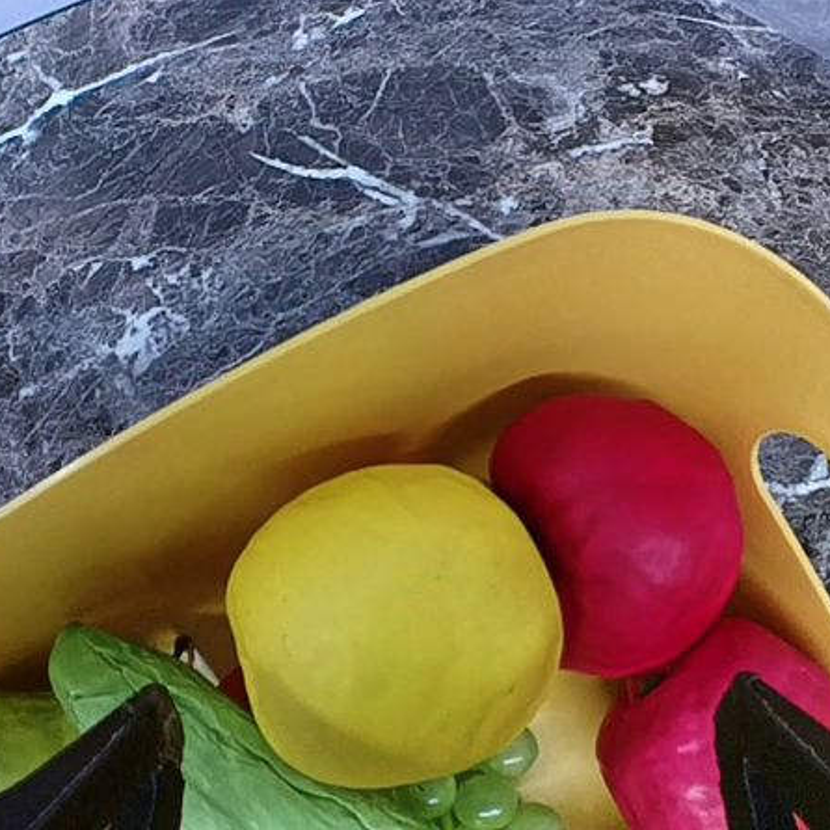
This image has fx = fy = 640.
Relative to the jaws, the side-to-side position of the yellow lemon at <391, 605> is 0.011 metres left.
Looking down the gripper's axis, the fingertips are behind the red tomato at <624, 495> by 0.060 metres.
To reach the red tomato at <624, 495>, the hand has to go right.
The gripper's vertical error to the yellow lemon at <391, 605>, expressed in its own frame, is 0.003 metres up.
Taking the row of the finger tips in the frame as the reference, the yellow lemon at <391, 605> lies above it.
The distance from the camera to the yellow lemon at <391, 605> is 0.114 metres.
